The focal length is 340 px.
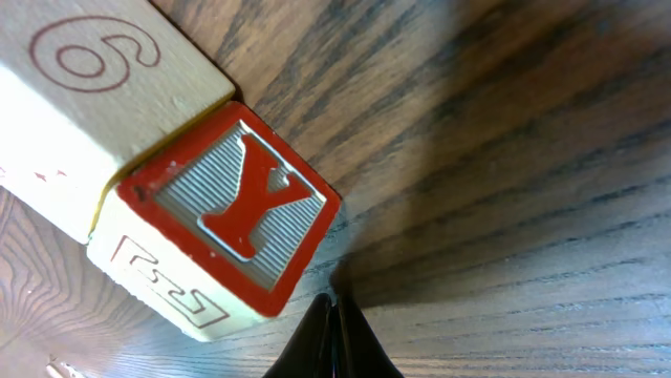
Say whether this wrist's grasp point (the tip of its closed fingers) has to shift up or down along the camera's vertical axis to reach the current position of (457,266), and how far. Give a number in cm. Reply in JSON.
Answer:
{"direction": "up", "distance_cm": 1.9}

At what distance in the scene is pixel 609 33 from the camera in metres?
0.04

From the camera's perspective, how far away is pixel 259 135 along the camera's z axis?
0.209 ft

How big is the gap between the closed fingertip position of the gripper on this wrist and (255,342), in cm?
6.9

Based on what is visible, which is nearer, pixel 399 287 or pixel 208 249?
pixel 208 249

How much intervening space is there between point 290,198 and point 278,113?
0.053 ft

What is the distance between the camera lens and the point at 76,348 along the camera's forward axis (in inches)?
15.60

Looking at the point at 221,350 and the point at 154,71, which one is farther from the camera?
the point at 221,350

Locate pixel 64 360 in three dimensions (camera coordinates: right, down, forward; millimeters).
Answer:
(-432, 279, 543)

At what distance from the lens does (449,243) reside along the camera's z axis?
0.07 m

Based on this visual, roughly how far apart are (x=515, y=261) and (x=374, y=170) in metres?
0.03

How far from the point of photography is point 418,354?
98mm

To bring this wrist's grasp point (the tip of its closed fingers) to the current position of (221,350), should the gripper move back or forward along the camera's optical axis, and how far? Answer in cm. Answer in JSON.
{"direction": "forward", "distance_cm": 7.8}

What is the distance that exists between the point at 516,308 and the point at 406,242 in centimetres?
2.7

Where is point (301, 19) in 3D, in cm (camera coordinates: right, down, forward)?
(-0.5, -2.5, 5.1)

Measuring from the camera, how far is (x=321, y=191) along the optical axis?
6.8cm

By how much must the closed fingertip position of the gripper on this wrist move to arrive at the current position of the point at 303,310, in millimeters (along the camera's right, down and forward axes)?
(-9, 5, 14)

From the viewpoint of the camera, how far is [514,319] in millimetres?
74

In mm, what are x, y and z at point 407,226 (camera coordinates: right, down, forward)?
(15, 8, 69)

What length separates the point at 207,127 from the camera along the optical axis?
58mm

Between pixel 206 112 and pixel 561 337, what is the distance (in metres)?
0.08

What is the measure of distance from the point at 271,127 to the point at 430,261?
0.142ft

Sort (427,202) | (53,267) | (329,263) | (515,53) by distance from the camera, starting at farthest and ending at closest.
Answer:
1. (53,267)
2. (329,263)
3. (427,202)
4. (515,53)

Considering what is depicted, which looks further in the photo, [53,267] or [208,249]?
[53,267]

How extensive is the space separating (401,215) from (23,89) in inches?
2.40

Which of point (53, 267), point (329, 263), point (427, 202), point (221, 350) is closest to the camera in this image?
point (427, 202)

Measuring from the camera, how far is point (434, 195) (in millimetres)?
61
